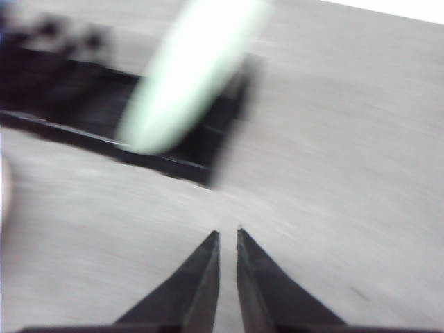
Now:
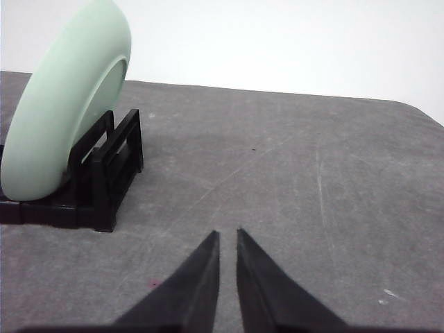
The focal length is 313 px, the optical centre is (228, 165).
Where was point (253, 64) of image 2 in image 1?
out of view
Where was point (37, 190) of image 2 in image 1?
[155, 150]
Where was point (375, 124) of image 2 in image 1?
out of view
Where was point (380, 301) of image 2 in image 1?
out of view
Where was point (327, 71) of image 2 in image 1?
out of view
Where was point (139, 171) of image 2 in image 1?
[240, 120]
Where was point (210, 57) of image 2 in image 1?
out of view
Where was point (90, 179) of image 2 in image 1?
[200, 137]
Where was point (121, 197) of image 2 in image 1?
[223, 151]
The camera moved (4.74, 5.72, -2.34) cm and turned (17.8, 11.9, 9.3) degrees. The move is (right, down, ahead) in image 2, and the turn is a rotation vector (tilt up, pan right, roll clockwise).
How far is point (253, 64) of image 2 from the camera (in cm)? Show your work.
Match in image 1: out of view, so can't triangulate
Estimated depth ≈ 67.8 cm
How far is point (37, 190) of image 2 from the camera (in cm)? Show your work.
Match in image 1: (155, 150)
Lens distortion: small
With the camera's turn undone = (155, 150) rotated by (-17.8, -11.9, -9.3) degrees = (84, 271)
Disparity in y = 271 − 190 = 81 px
Pixels from centre = 271 − 165 = 106 px
Depth = (focal length × move down − pixels from centre × move ahead) ÷ disparity = (313 × 5.72 − 106 × (-2.34)) ÷ 81 = (1790.36 − (-248.04)) ÷ 81 = 2038.4 ÷ 81 = 25.2 cm
